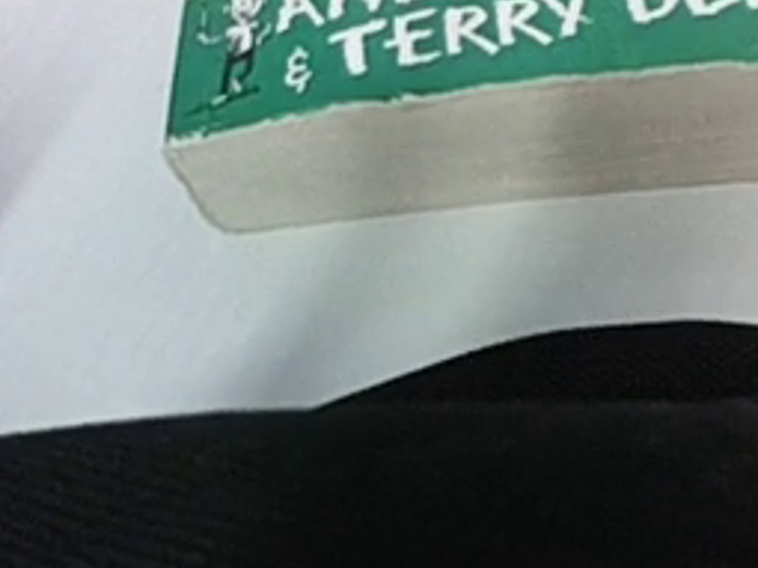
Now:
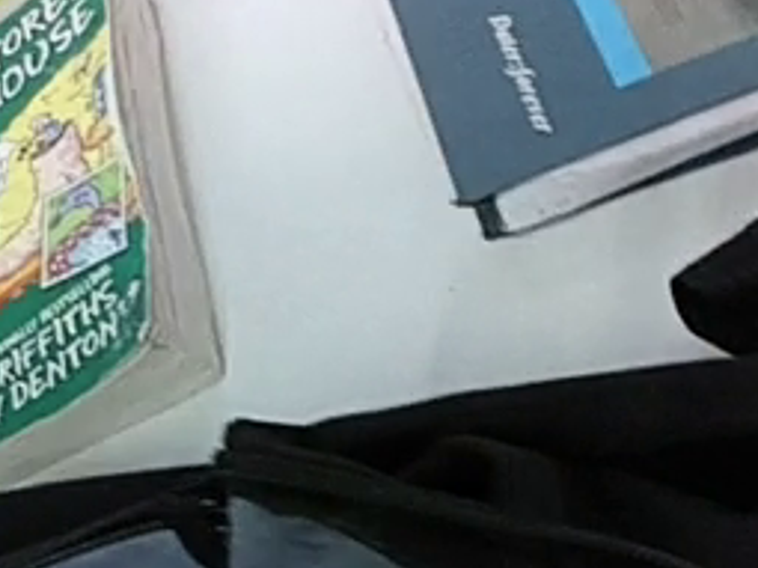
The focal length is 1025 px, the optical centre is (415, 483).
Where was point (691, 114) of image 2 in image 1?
out of view
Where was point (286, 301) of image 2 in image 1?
out of view
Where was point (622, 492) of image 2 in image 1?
out of view
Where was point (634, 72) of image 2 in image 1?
out of view
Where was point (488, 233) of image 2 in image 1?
out of view
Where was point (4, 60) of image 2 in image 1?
out of view
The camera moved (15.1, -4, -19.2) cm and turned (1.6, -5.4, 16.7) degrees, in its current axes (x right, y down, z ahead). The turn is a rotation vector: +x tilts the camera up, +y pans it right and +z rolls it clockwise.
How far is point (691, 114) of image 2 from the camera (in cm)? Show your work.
Same point in image 1: out of view, so can't triangulate
Depth by eye ≈ 25.3 cm
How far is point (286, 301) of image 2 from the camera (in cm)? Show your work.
Same point in image 1: out of view, so can't triangulate
Depth by eye ≈ 31.8 cm
